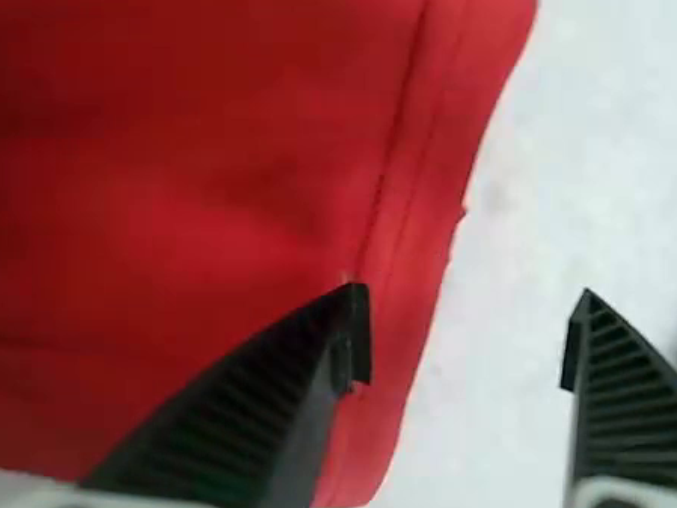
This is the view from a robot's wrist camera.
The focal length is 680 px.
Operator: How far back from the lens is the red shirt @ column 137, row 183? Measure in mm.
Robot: roughly 155mm
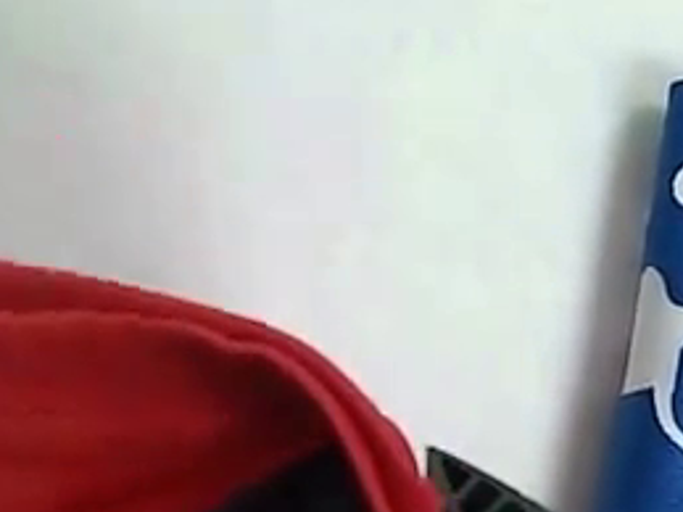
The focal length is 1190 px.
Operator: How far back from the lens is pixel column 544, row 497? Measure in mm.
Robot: roughly 211mm
